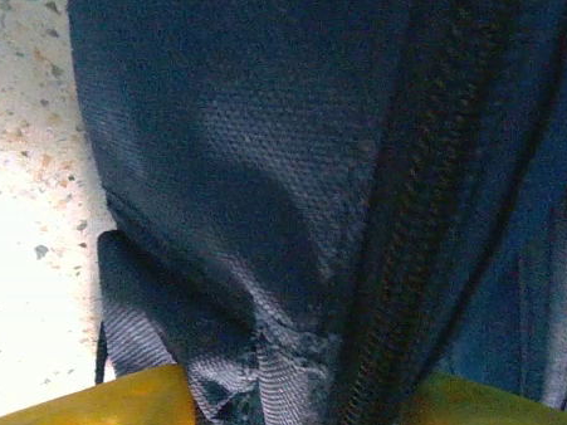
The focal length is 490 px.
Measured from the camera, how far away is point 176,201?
83 millimetres

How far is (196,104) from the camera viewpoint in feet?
0.246

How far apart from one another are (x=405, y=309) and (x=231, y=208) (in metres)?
0.030

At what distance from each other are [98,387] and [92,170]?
0.057 meters

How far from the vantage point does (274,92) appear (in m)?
0.067

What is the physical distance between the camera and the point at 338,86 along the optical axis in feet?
0.204

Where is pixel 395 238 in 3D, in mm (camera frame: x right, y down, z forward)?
(14, 3, 63)

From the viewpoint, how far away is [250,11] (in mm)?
68

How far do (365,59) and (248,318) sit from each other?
4.5 cm

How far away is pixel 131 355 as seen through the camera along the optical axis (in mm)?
108

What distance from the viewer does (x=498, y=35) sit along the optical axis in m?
0.053

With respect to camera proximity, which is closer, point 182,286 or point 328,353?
point 328,353

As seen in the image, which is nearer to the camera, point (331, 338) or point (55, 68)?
point (331, 338)

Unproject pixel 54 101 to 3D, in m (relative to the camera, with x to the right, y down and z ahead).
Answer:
(-0.050, -0.024, 0.106)

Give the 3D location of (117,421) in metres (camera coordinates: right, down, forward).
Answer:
(-0.024, 0.030, 0.071)

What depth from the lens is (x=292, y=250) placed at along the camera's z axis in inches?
2.80

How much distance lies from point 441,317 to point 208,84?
0.160 ft

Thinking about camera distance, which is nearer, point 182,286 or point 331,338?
point 331,338

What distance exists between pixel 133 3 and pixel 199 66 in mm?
18

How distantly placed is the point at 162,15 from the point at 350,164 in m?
0.040

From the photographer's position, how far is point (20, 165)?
10.9cm
